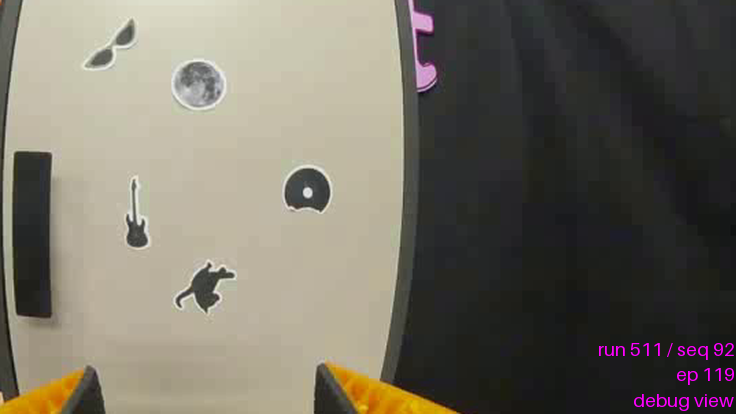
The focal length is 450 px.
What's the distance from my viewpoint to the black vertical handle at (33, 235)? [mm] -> 251mm
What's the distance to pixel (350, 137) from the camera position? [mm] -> 384mm
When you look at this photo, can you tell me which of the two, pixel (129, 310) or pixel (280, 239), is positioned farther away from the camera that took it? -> pixel (280, 239)
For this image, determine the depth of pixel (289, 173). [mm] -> 361mm
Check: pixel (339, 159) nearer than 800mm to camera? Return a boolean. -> true
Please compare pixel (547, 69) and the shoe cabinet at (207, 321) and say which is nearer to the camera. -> the shoe cabinet at (207, 321)
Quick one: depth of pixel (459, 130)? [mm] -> 1098mm
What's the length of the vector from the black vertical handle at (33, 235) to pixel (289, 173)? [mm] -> 208mm
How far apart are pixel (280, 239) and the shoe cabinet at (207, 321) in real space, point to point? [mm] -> 98mm
